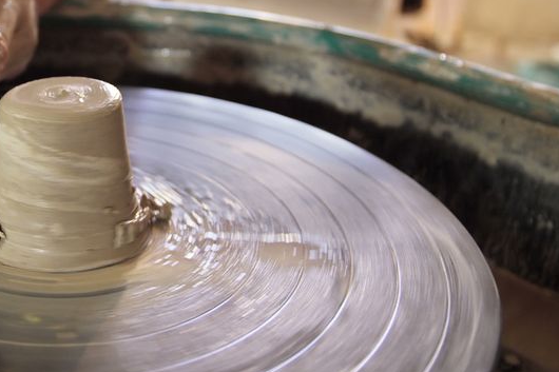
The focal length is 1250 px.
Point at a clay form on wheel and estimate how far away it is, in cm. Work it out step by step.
Location: (63, 177)
Opposite edges: (52, 79), (74, 270)
Span in pixels = √((74 - 52)² + (270 - 79)²) = 192 px
Physical span ≈ 7.8 cm
Distance from the camera = focal length × physical span / span in pixels = 1250 × 7.8 / 192 = 50.8 cm
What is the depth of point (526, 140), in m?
0.61
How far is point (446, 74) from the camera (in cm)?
64.4
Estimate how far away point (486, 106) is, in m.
0.63
